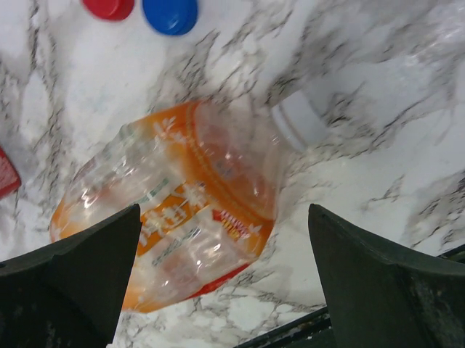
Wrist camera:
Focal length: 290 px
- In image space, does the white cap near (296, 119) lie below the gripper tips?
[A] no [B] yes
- [A] no
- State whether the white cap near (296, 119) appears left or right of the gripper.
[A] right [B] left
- [A] right
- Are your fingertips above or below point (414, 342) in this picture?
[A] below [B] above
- [B] above
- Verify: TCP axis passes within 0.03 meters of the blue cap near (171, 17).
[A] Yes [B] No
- [B] No
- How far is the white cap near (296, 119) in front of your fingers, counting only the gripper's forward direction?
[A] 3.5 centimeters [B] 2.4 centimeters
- [A] 3.5 centimeters
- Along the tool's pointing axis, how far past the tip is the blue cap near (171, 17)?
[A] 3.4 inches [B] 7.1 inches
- [A] 3.4 inches
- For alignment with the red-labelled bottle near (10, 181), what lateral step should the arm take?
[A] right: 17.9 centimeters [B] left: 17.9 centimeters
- [B] left: 17.9 centimeters
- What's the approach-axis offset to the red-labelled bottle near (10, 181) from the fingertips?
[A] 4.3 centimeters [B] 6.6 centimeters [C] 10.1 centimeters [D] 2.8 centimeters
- [B] 6.6 centimeters
